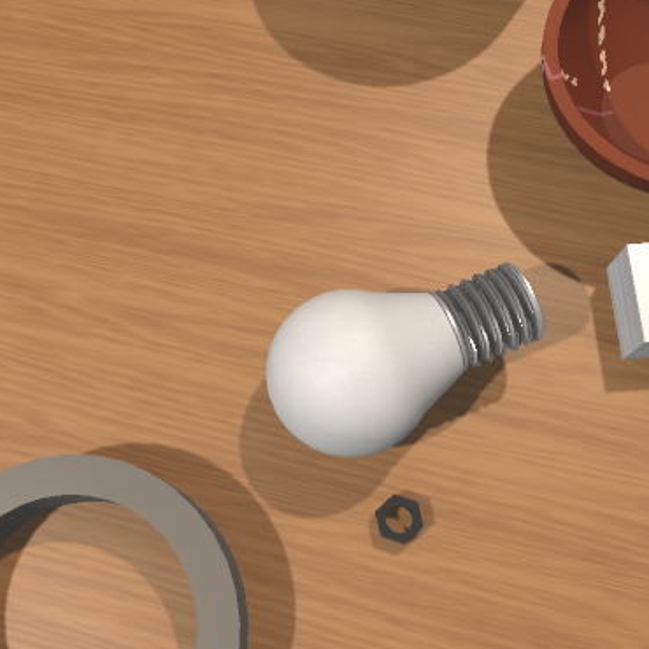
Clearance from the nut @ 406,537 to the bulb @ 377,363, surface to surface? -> 16 millimeters
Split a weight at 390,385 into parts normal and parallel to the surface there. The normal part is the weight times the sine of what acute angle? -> 57 degrees
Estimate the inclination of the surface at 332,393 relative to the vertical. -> 61 degrees
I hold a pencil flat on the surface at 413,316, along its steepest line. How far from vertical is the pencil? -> 62 degrees
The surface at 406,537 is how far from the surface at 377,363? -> 60 millimeters
